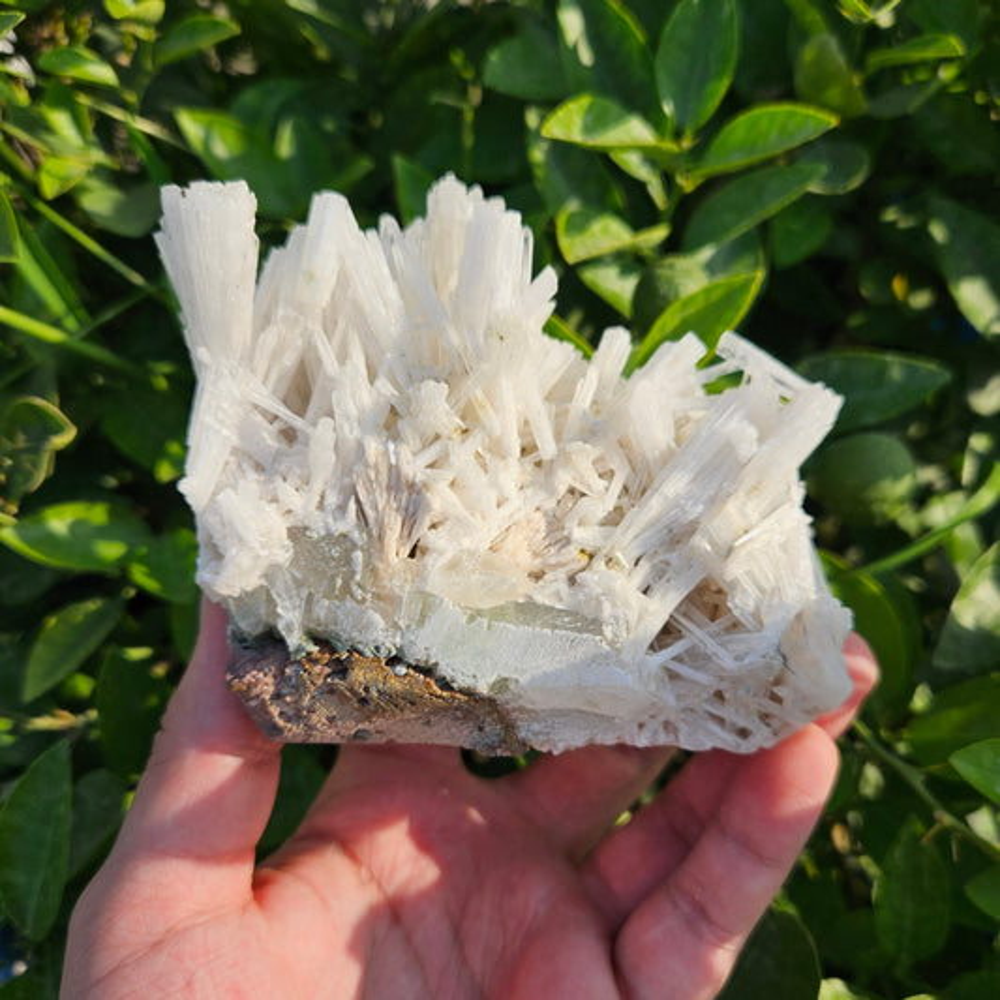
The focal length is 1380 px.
the green leaf seen at column 880, row 631 / the sunlit leaf seen at column 875, row 383 distance (mm) ... 54
